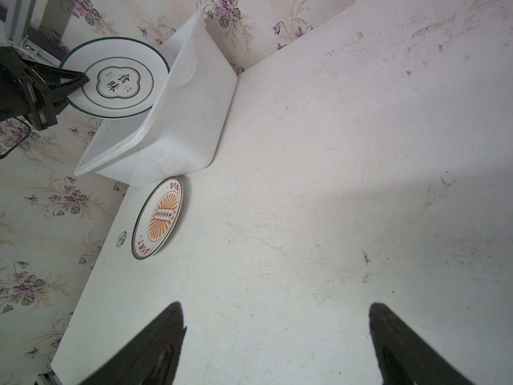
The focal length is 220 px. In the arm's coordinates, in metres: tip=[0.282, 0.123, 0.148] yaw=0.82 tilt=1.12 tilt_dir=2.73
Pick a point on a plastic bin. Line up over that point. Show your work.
Plastic bin: pixel (151, 146)
Where the gripper would land: (363, 322)
Gap right in the image ≈ -0.281 m
Gap up in the image ≈ 0.260 m
Image right, in the arm's axes = (cos(yaw), sin(yaw)) = (cos(0.82), sin(0.82)) = (0.682, 0.731)
Image up, in the arm's axes = (-sin(yaw), cos(yaw)) = (-0.731, 0.682)
Move = gap right × image right + gap up × image up = -0.281 × (0.682, 0.731) + 0.260 × (-0.731, 0.682) = (-0.382, -0.028) m
New position = tip + move = (0.282, 0.123) + (-0.382, -0.028) = (-0.100, 0.095) m
Length of the move = √((-0.382)² + (-0.028)²) = 0.383 m
Lined up before moving (within 0.02 m)? 0.383 ≥ 0.02, so no
